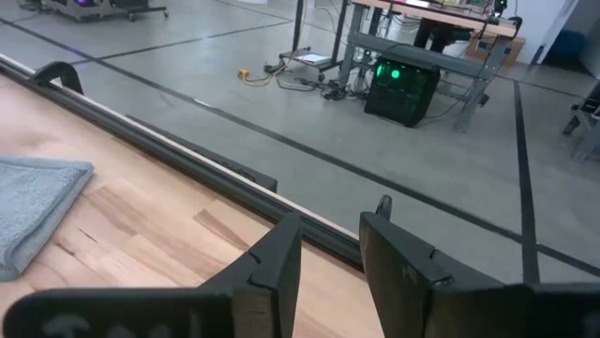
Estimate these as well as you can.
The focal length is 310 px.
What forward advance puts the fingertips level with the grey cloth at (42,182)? About 0.201m, forward only.
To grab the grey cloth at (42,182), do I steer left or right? Easy: left.
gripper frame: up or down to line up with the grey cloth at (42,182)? Move down.
